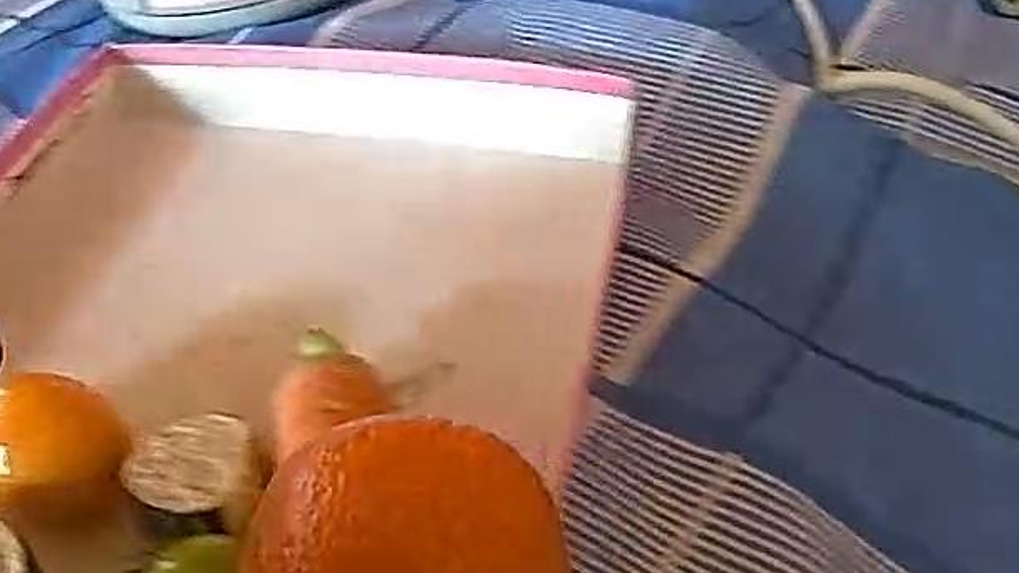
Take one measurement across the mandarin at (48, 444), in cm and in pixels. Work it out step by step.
True size: about 3.4 cm
Edge pixels: (48, 372), (48, 523)
Size in the image = 523 - 372 = 151 px
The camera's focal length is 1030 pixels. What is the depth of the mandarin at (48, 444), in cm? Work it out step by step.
Depth = focal length * true size / size in the image = 1030 * 3.4 / 151 = 23.2 cm
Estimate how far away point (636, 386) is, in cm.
25.1
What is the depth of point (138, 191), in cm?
32.1
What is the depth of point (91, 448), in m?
0.219
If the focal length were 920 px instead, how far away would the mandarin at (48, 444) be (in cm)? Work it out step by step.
Depth = focal length * true size / size in the image = 920 * 3.4 / 151 = 20.7 cm
